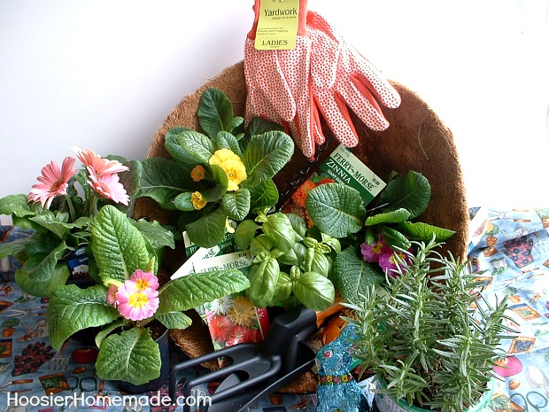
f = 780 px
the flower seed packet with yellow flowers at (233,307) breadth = 66 millimetres.
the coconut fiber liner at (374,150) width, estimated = 372 millimetres.
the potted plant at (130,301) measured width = 189 millimetres.
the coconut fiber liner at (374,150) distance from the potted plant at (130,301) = 353 millimetres.
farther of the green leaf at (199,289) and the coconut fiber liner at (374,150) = The coconut fiber liner.
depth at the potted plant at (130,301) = 734 millimetres.
